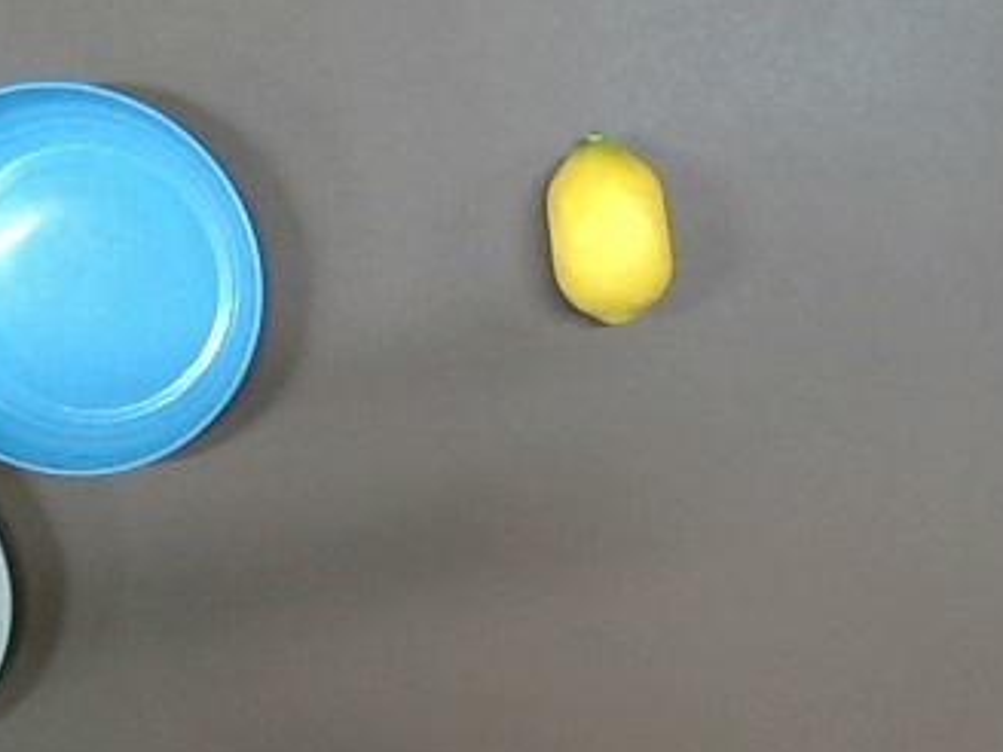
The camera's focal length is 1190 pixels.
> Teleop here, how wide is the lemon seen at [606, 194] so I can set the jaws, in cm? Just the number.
5.4
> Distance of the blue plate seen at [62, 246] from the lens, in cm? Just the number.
60.7
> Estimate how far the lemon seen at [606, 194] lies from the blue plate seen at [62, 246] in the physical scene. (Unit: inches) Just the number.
11.2
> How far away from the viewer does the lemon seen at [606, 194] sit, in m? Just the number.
0.558
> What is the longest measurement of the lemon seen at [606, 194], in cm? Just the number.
9.4
